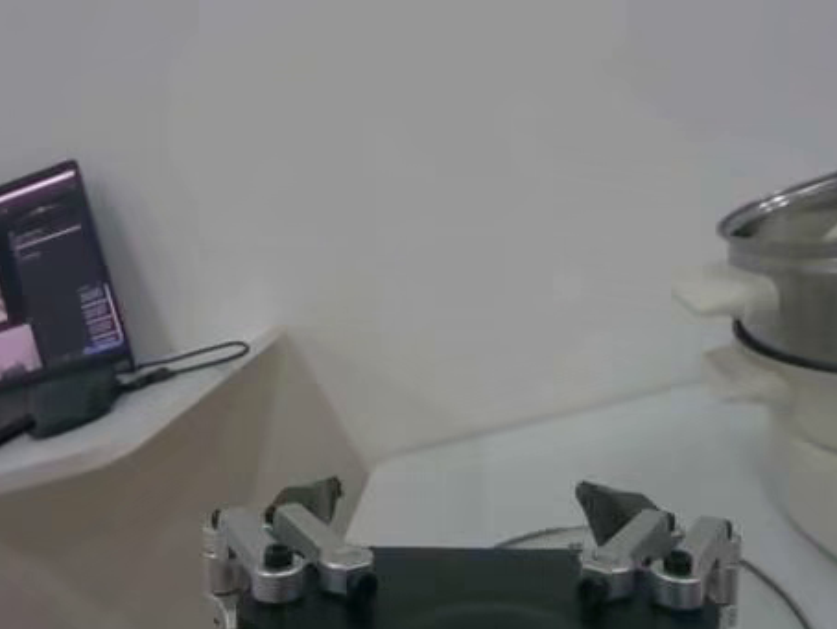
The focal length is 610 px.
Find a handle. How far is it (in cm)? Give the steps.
Location: (719, 290)
Edges: (675, 285), (776, 294)
Size in the image = √((776 - 675)² + (294 - 285)²) = 101 px
True size ≈ 6.5 cm
Distance = focal length × true size / size in the image = 610 × 6.5 / 101 = 39.3 cm
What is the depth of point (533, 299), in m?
0.699
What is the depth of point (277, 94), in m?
0.675
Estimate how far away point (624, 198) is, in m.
0.659
